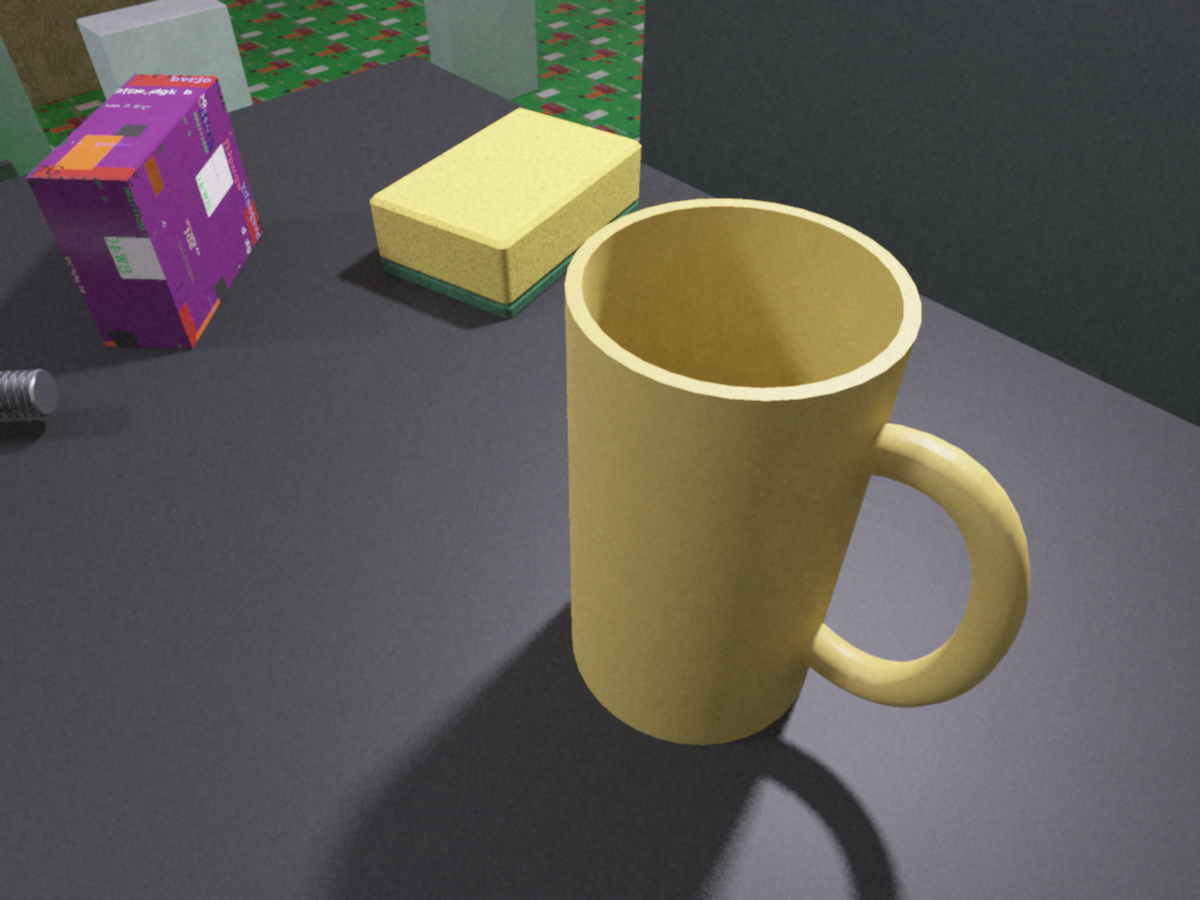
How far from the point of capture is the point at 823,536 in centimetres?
17.4

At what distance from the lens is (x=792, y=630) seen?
0.638ft

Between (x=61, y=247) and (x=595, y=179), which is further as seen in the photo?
(x=595, y=179)

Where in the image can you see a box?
(151, 209)

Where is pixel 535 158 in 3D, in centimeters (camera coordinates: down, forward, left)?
(-12.4, 37.5, 2.7)

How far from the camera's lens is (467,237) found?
33.2cm

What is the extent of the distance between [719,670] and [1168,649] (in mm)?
138

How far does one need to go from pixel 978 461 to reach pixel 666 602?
0.161 meters

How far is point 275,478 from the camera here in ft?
0.938

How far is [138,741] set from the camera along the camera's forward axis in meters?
0.220

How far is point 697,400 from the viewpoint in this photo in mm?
144

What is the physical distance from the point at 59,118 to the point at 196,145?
8.710 ft

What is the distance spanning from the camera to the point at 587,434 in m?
0.169

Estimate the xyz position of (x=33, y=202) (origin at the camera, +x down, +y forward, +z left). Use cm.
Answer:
(-11.6, 41.2, 26.5)

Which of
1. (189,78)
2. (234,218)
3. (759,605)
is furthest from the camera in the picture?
(234,218)

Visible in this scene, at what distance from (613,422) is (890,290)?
0.198ft

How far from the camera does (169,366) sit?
1.071 ft

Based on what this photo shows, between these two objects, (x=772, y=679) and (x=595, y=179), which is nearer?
(x=772, y=679)
